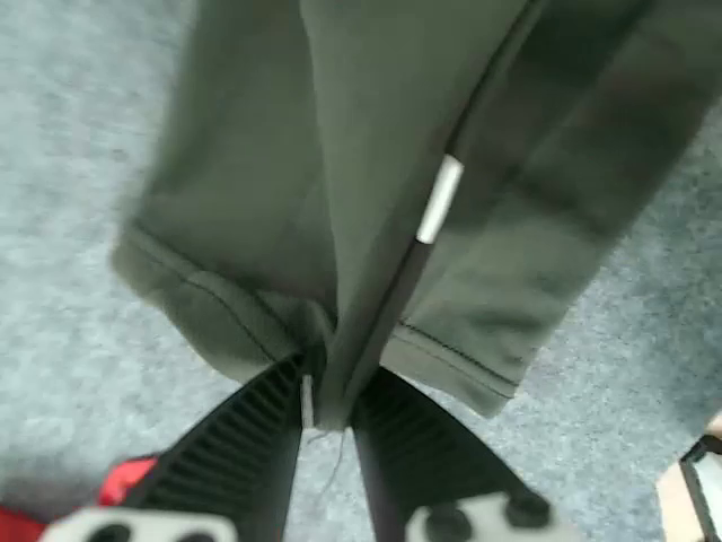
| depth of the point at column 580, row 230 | 19 centimetres. |
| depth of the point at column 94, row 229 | 21 centimetres. |
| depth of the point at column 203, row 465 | 9 centimetres. |
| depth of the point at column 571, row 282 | 20 centimetres. |
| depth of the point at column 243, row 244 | 19 centimetres. |
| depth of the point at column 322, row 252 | 19 centimetres. |
